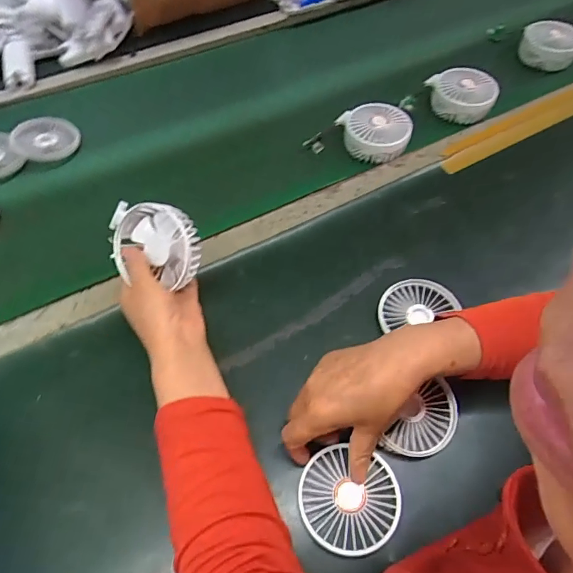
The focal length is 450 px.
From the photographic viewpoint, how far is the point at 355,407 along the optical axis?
0.353 metres

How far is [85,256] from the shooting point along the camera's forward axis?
0.576 metres

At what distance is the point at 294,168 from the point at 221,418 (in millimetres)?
393

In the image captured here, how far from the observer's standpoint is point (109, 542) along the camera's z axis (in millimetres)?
381

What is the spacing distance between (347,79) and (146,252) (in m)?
0.468

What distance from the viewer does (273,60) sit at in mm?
798

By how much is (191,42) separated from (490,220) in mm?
567

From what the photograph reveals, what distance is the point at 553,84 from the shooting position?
0.711 metres

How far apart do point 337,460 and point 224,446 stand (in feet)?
0.371

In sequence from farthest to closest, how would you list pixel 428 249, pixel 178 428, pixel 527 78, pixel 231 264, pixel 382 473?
pixel 527 78, pixel 428 249, pixel 231 264, pixel 382 473, pixel 178 428

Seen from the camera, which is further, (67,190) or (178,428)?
(67,190)

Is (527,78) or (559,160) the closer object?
(559,160)

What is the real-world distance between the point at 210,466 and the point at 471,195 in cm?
45.7

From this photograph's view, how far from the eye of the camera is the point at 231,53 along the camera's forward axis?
78.3 cm

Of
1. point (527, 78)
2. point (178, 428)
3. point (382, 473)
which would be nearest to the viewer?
point (178, 428)

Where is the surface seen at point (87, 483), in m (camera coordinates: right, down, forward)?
(-0.179, 0.177, 0.402)

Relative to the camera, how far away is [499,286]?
55.1 cm

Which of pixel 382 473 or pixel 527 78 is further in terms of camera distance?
pixel 527 78

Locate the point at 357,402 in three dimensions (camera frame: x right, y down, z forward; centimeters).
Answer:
(5.6, 9.1, 35.3)

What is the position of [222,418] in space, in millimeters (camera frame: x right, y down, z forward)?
(-53, 110, 372)

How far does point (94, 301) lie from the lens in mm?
489

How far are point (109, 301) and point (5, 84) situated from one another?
449 millimetres

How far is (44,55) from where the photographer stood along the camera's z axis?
715 millimetres
